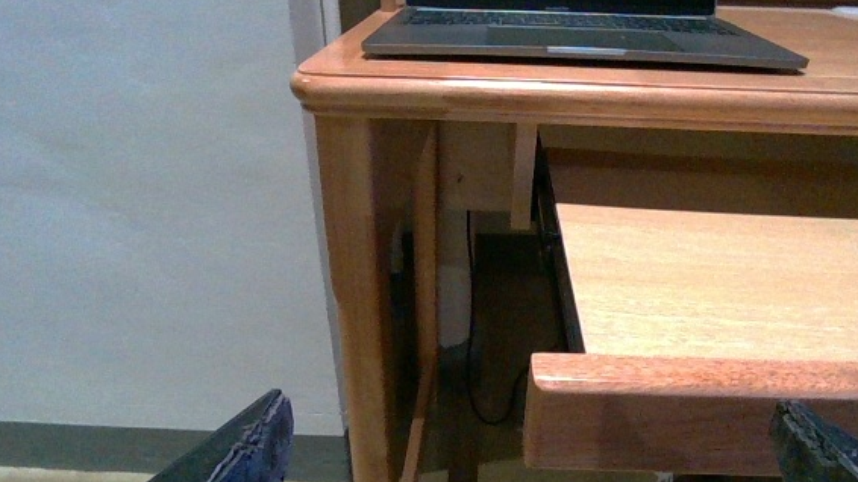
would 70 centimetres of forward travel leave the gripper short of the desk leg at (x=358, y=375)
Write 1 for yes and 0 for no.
0
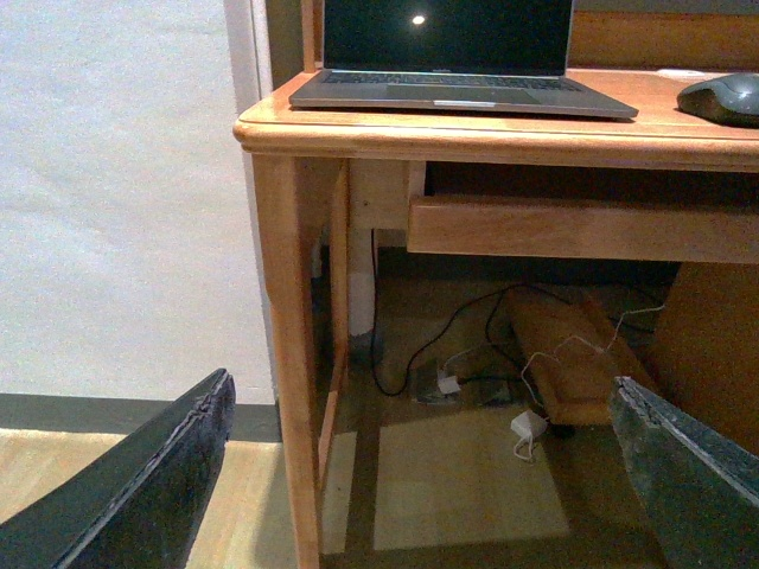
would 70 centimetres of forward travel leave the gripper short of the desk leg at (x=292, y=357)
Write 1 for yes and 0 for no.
0
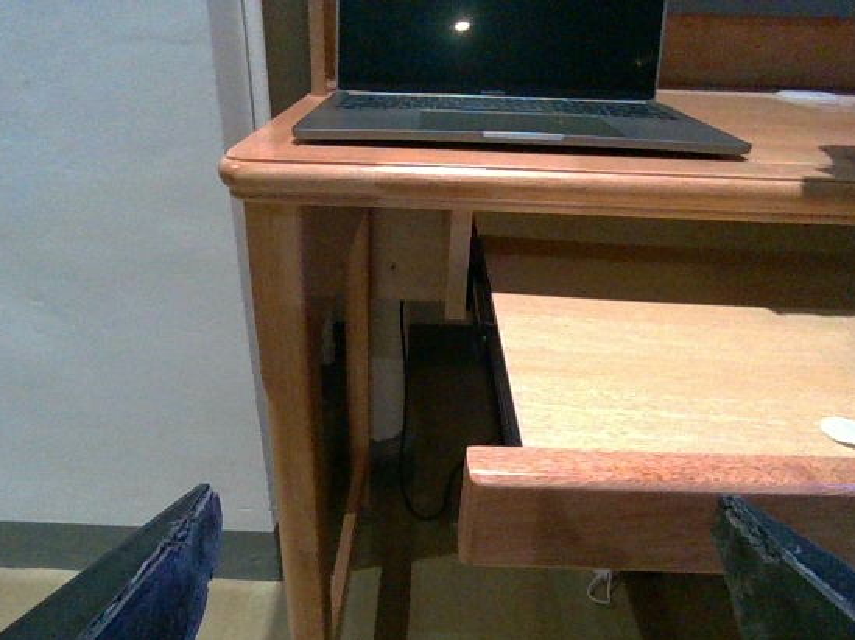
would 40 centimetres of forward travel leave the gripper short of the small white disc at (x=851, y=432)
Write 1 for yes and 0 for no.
0
